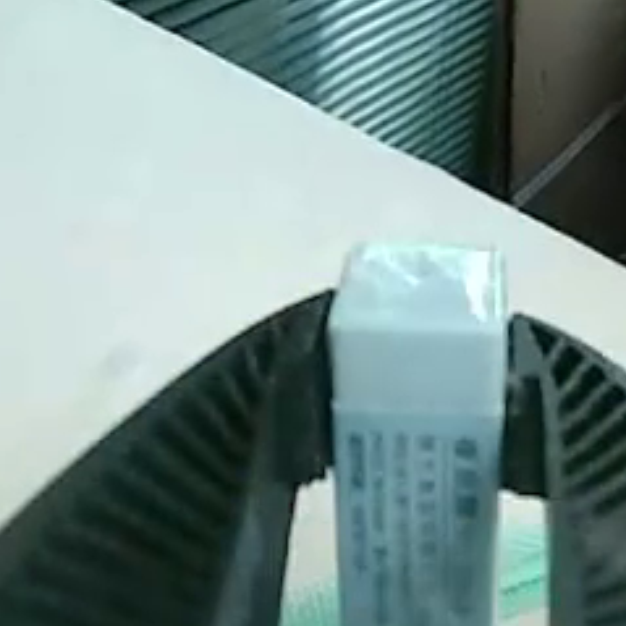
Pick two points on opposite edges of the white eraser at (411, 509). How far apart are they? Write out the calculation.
Physical span: about 1.7 cm
Edges: (336, 509), (498, 509)
Span in pixels = 498 - 336 = 162 px
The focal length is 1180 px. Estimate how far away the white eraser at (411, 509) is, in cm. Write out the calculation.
Distance from the camera = focal length * physical span / span in pixels = 1180 * 1.7 / 162 = 12.4 cm
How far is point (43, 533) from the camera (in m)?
0.092
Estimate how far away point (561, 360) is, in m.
0.122
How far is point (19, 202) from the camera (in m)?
0.550
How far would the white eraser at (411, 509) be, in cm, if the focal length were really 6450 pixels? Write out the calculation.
Distance from the camera = focal length * physical span / span in pixels = 6450 * 1.7 / 162 = 67.7 cm
